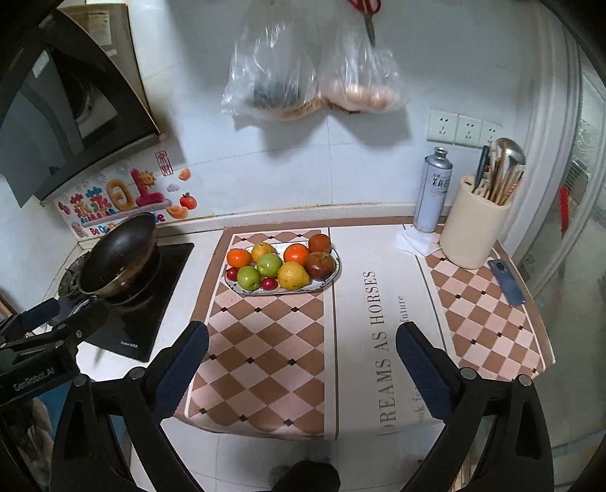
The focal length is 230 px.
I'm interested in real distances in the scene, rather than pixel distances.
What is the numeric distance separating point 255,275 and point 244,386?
0.801 feet

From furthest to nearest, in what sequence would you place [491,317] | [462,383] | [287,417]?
[491,317] → [287,417] → [462,383]

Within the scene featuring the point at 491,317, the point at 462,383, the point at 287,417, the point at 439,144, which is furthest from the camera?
the point at 439,144

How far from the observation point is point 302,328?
466 millimetres

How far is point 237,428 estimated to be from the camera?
33.1 cm

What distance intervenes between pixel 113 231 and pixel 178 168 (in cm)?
31.6

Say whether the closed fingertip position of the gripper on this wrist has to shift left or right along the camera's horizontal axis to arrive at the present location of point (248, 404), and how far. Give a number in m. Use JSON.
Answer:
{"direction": "left", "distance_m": 0.099}

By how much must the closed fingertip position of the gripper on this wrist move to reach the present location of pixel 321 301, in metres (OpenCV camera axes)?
(0.043, 0.062, 0.378)

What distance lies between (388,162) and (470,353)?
513 millimetres

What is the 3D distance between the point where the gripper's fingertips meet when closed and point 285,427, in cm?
32.7

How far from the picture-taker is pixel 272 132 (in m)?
0.521

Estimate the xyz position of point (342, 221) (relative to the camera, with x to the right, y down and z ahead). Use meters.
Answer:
(0.122, -0.104, 0.691)

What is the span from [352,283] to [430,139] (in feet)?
1.436

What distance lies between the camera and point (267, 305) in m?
0.514

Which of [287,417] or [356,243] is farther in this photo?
[356,243]

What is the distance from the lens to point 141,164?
559 mm

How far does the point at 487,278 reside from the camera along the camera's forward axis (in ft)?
1.560

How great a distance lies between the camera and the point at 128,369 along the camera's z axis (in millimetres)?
410

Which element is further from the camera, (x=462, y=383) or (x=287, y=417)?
(x=287, y=417)

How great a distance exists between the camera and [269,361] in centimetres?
42.0

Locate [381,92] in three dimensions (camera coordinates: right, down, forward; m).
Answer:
(0.155, -0.318, 0.351)

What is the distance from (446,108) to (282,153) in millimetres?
460

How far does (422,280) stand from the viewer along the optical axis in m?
0.508

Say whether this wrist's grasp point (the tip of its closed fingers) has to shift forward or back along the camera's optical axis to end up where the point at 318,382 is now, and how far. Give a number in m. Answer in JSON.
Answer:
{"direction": "forward", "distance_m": 0.253}

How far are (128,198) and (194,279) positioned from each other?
1.382ft

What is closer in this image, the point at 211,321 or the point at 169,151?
the point at 211,321

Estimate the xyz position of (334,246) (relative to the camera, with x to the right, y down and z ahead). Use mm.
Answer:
(88, -26, 620)
